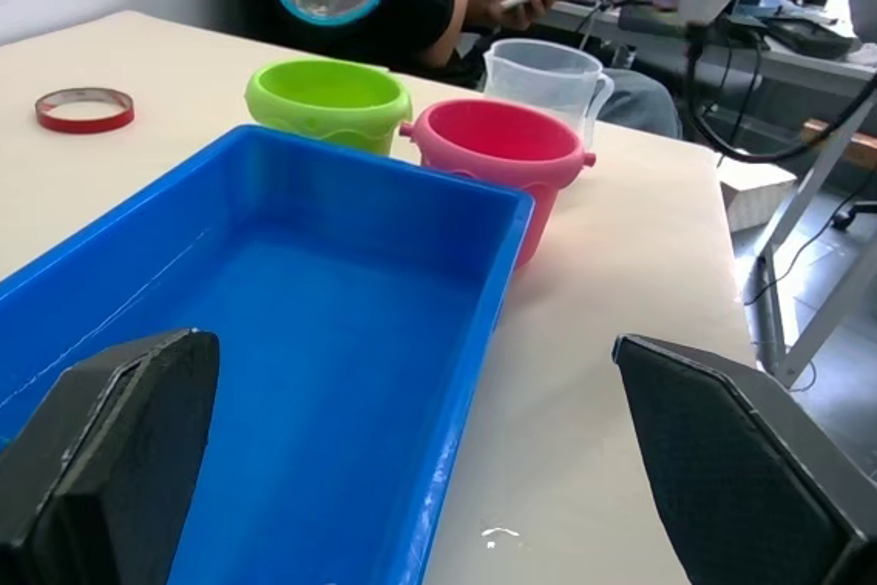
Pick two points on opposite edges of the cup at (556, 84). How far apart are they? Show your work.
Real span ≈ 10.3 cm
Endpoints: (490, 49), (600, 108)
Span in pixels = √((600 − 490)² + (108 − 49)²) = 125 px
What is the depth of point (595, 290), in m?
0.44
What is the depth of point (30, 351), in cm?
25.6
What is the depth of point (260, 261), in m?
0.39
